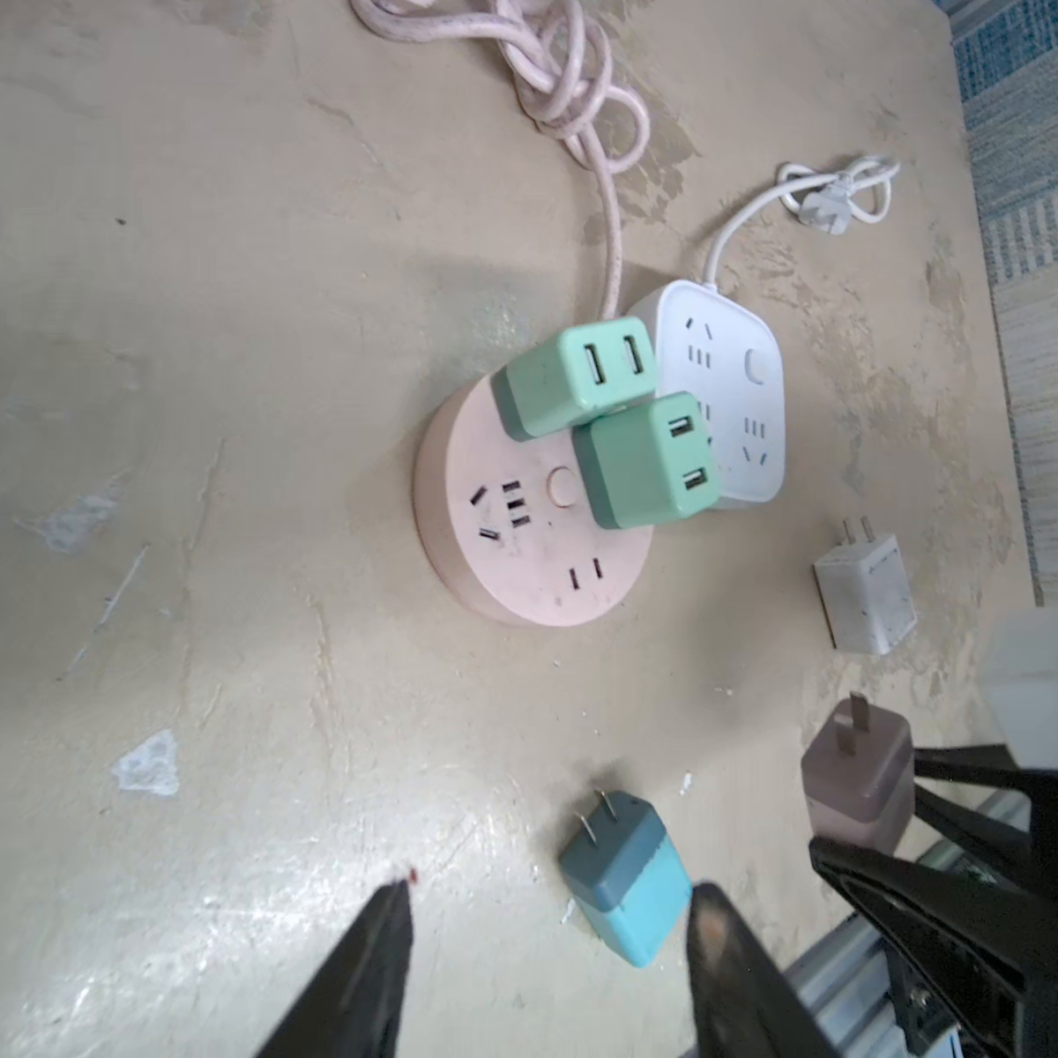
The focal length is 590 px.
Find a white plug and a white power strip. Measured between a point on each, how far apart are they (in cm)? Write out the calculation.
White plug: at (866, 593), depth ~ 35.1 cm
White power strip: at (736, 395), depth ~ 30.1 cm
Offset across the image ~ 13.7 cm
Depth offset = 35.1 - 30.1 = 5.0 cm
Total distance = sqrt(offset across the image**2 + depth offset**2) = sqrt(13.7**2 + 5.0**2) = 14.6 cm
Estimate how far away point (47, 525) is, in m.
0.17
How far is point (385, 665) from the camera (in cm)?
21.5
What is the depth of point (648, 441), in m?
0.20
